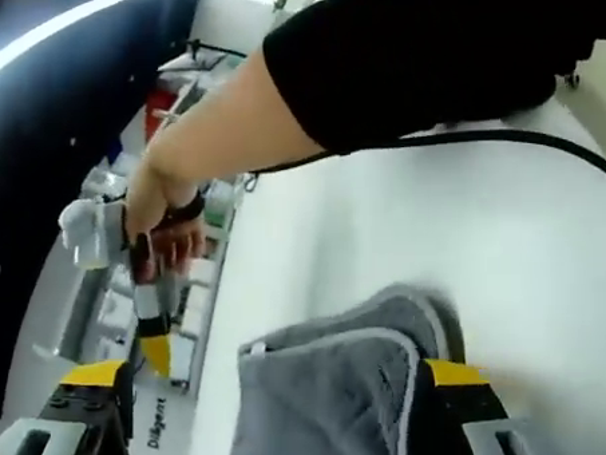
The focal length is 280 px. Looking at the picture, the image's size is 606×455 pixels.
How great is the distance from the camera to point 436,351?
120 millimetres

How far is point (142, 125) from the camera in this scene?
3.730 metres

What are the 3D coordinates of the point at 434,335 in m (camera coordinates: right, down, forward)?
(0.066, 0.052, 0.124)

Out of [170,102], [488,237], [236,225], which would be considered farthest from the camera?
[170,102]

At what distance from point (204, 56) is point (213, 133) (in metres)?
1.926

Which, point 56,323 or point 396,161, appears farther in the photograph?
point 56,323

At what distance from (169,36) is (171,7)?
0.582 meters

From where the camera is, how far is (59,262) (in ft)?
7.225

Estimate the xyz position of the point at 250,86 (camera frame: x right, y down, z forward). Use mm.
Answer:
(-31, -90, 163)

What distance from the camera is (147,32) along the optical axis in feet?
10.129

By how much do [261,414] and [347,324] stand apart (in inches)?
7.10

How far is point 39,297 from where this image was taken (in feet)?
6.266

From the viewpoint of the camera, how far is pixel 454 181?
0.516ft

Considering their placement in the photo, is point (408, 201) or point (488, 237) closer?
point (488, 237)

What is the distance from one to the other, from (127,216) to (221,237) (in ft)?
7.693

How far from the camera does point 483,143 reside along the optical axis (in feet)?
0.454

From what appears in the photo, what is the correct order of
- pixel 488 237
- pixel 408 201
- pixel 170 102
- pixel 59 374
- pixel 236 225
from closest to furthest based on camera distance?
pixel 488 237
pixel 408 201
pixel 236 225
pixel 59 374
pixel 170 102

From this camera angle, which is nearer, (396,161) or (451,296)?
(451,296)

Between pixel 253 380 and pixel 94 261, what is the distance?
23.2 centimetres

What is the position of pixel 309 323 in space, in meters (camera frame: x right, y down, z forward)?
(0.007, 0.087, 0.250)

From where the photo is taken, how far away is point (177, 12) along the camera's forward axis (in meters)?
3.636

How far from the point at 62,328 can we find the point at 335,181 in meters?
2.266

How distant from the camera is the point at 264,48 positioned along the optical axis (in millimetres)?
151
